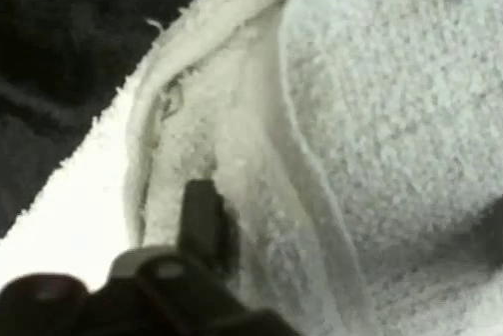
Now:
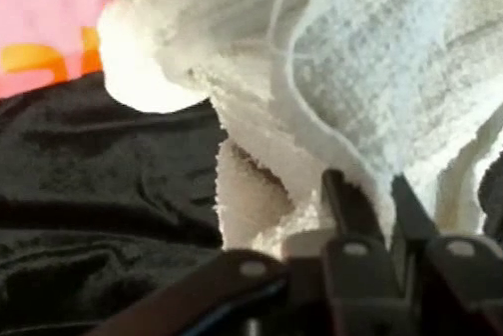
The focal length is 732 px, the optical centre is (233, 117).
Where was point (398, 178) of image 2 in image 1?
moved
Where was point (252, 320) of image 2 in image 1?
on the gripper
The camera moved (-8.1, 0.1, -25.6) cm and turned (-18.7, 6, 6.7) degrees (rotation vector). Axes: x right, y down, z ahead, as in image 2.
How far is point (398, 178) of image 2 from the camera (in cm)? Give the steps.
In image 1: it moved, so can't triangulate
Depth ≈ 16.1 cm
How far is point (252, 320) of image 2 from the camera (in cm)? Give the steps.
In image 1: it moves with the camera, so can't triangulate
Depth ≈ 11.4 cm
